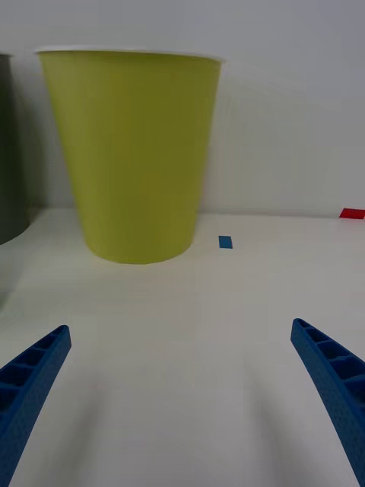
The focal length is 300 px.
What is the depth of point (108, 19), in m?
0.385
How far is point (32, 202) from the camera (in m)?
0.513
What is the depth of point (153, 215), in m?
0.344
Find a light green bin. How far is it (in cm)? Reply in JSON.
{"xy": [134, 146], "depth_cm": 29.5}
